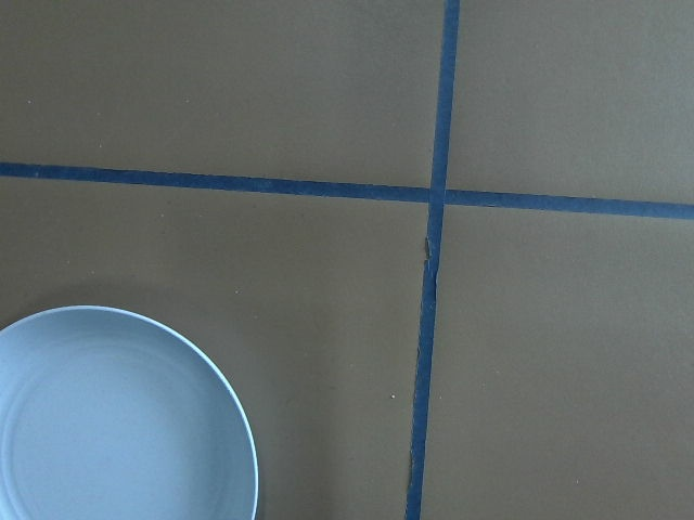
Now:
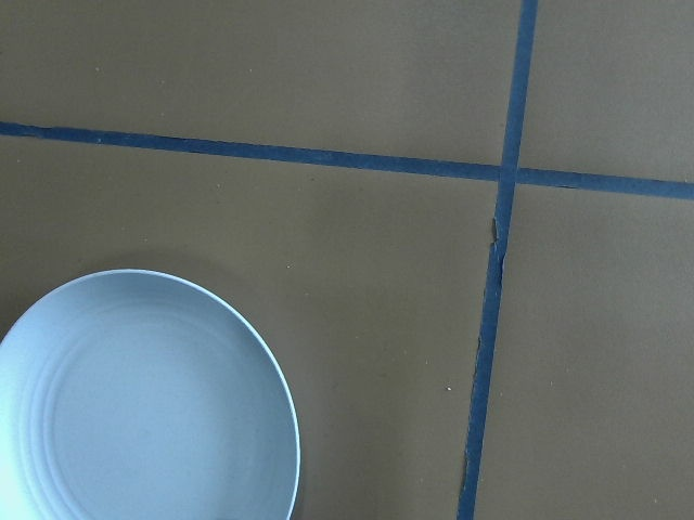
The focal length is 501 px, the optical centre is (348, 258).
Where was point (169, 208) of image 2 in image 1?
[114, 240]
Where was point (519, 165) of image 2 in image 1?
[447, 187]
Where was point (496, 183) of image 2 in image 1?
[426, 205]
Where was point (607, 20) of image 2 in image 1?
[521, 49]
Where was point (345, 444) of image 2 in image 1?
[300, 454]
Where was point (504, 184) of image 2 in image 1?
[434, 205]
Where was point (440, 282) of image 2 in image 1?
[380, 298]
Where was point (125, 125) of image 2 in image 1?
[62, 158]
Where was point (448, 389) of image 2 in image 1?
[392, 396]
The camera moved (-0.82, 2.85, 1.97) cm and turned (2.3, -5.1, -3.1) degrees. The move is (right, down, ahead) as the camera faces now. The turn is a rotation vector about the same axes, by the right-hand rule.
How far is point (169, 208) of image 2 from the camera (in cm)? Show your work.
Match in image 1: (114, 240)
Lens distortion: small
Corrected for the turn = (114, 240) rotated by (-2.3, 5.1, 3.1) degrees = (167, 249)
Shift in y = 249 - 208 = 41 px
Pixels from centre = 249 - 258 = -9 px
Depth = (focal length * move down - pixels from centre * move ahead) / shift = (501 * 2.85 - (-9) * 1.97) / 41 = (1427.85 - (-17.73)) / 41 = 1445.58 / 41 = 35.3 cm
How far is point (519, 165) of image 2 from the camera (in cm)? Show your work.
Match in image 1: (447, 187)
Lens distortion: small
Corrected for the turn = (447, 187) rotated by (-2.3, 5.1, 3.1) degrees = (497, 213)
Shift in y = 213 - 165 = 48 px
Pixels from centre = 213 - 258 = -45 px
Depth = (focal length * move down - pixels from centre * move ahead) / shift = (501 * 2.85 - (-45) * 1.97) / 48 = (1427.85 - (-88.65)) / 48 = 1516.5 / 48 = 31.6 cm
